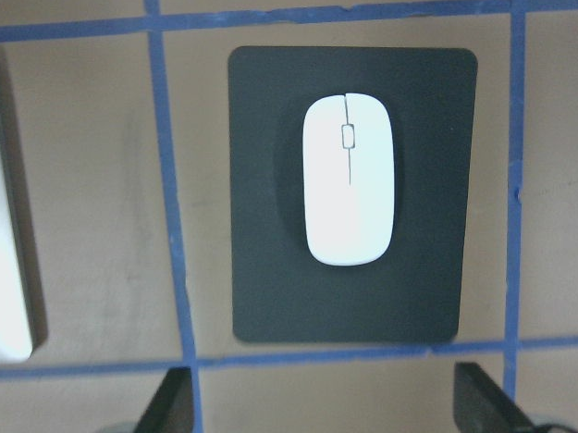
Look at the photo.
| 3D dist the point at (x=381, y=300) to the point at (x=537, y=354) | 128 mm |
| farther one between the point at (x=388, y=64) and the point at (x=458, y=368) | the point at (x=388, y=64) |
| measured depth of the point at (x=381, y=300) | 310 mm |
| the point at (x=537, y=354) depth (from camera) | 319 mm |
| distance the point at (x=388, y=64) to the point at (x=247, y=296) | 187 mm |
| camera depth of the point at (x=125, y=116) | 286 mm |
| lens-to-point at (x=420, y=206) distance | 299 mm |
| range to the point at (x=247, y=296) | 308 mm |
